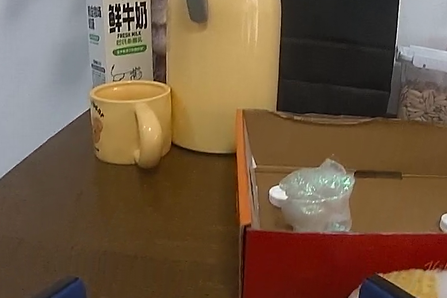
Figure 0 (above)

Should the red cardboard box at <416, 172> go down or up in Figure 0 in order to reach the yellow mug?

Up

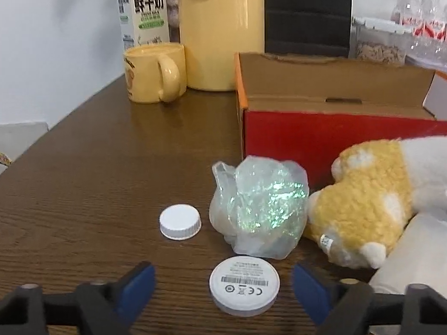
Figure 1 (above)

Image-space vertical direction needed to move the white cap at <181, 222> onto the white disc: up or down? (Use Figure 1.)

Down

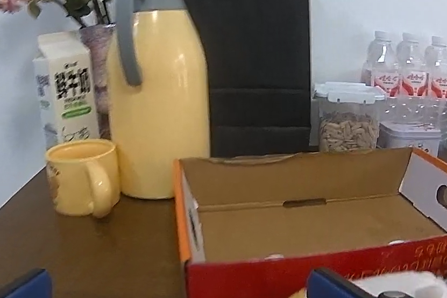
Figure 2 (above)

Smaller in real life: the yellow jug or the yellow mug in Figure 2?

The yellow mug

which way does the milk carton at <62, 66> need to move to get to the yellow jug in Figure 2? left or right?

Right

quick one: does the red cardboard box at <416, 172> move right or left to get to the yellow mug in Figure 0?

Left

